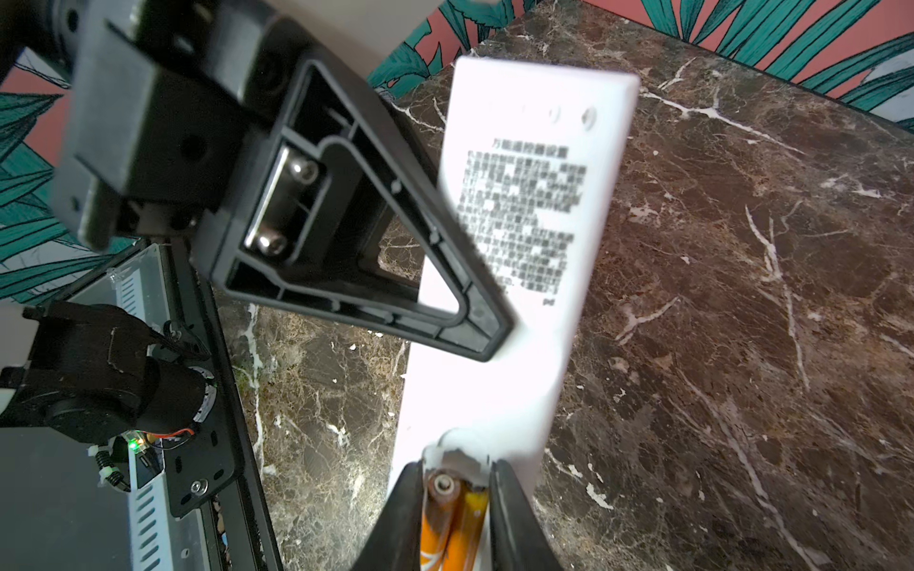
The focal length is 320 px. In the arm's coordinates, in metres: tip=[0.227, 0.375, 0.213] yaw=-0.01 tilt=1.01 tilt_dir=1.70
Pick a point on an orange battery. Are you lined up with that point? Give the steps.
Orange battery: pixel (442, 490)
Going straight down, the gripper lands at: (452, 479)
Error right in the picture ~ -0.003 m
Error up in the picture ~ -0.003 m
Picture right, in the arm's axes = (cos(yaw), sin(yaw)) = (cos(-0.01), sin(-0.01)) = (1.000, -0.010)
Picture up, in the arm's axes = (-sin(yaw), cos(yaw)) = (0.010, 1.000)
Move = error right * picture right + error up * picture up = -0.003 * (1.000, -0.010) + (-0.003) * (0.010, 1.000) = (-0.003, -0.003) m
Target = tip + move = (0.227, 0.375) + (-0.003, -0.003) = (0.224, 0.372) m
Length of the move = sqrt((-0.003)**2 + (-0.003)**2) = 0.004 m
Lined up (within 0.02 m)? 0.004 < 0.02, so yes
